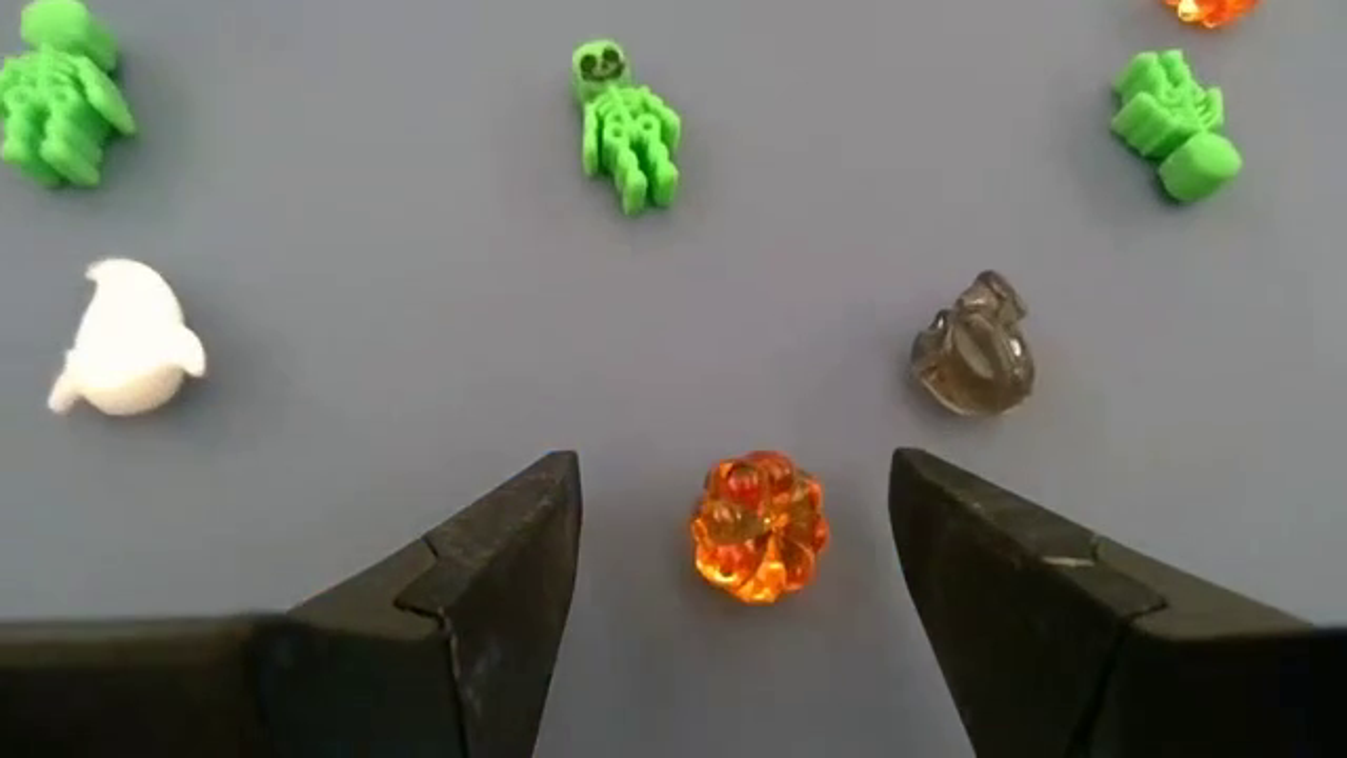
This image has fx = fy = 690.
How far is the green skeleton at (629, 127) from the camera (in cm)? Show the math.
Real span: about 3.3 cm
Endpoints: (620, 48), (640, 211)
Span in pixels = sqrt((640 - 620)^2 + (211 - 48)^2) = 164 px
Distance from the camera = focal length * real span / span in pixels = 690 * 3.3 / 164 = 13.9 cm
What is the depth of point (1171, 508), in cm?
12.5
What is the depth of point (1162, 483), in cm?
12.7
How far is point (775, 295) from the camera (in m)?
0.132
